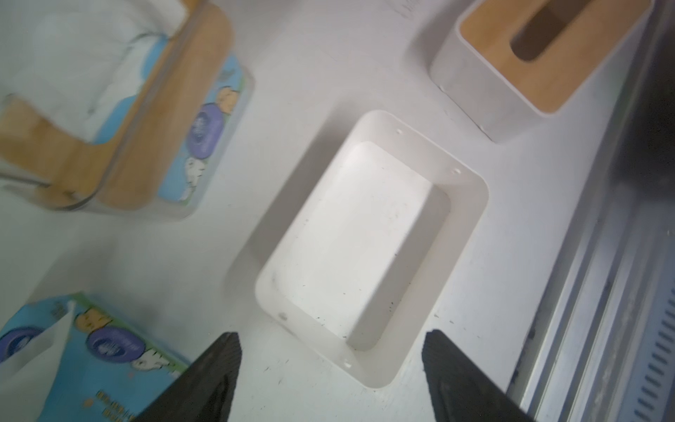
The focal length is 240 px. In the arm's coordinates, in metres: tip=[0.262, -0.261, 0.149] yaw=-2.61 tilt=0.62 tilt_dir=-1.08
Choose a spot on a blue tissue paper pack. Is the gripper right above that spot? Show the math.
Blue tissue paper pack: at (91, 347)
Where the gripper would land: (329, 285)
Error right in the picture ≈ -0.180 m
Error up in the picture ≈ -0.033 m
Picture right, in the arm's axes = (cos(yaw), sin(yaw)) = (cos(-2.61), sin(-2.61)) = (-0.862, -0.507)
Picture up, in the arm's axes = (-sin(yaw), cos(yaw)) = (0.507, -0.862)
Move = error right × picture right + error up × picture up = -0.180 × (-0.862, -0.507) + (-0.033) × (0.507, -0.862) = (0.138, 0.120) m
Target = tip + move = (0.262, -0.261) + (0.138, 0.120) = (0.400, -0.141) m
Distance to move = √(0.138² + 0.120²) = 0.183 m
Lined up (within 0.02 m)? 0.183 ≥ 0.02, so no
